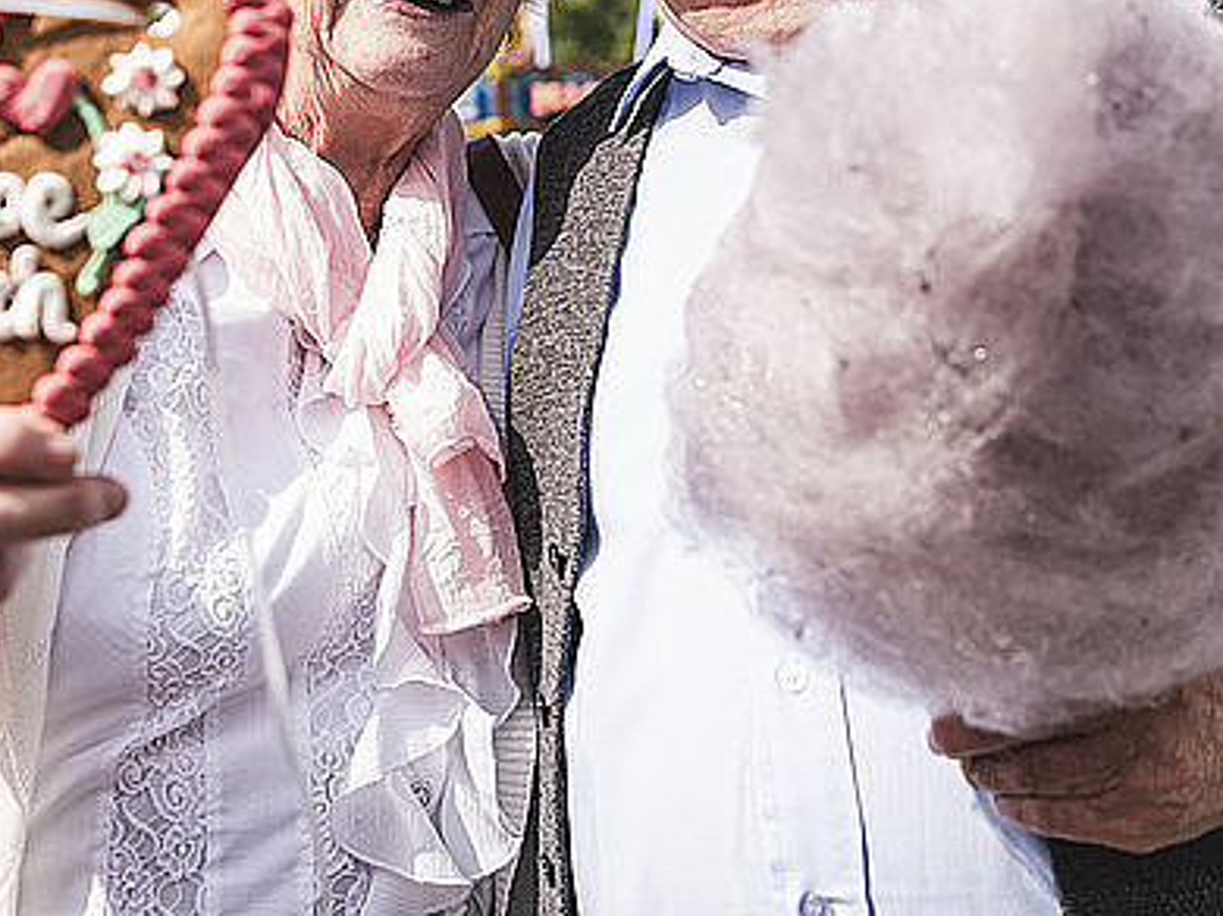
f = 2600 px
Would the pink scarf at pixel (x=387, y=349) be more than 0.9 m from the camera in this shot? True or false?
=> True
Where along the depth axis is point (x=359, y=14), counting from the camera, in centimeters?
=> Point (x=359, y=14) sits 133.7 cm from the camera.
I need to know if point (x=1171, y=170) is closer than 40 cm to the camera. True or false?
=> False
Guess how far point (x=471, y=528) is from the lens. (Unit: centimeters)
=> From the viewpoint of this photo, point (x=471, y=528) is 124.7 cm away.
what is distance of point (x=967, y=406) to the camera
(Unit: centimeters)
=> The estimated depth of point (x=967, y=406) from the camera is 82.0 cm.
